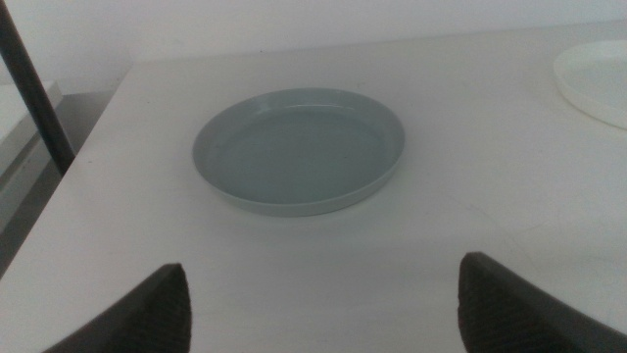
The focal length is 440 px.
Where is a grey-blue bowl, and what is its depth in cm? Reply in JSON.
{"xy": [298, 148], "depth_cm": 40.9}
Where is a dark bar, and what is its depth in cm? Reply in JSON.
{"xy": [35, 93], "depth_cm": 38.0}
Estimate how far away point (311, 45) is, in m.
0.601
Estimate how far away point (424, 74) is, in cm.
52.8
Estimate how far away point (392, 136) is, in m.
0.401
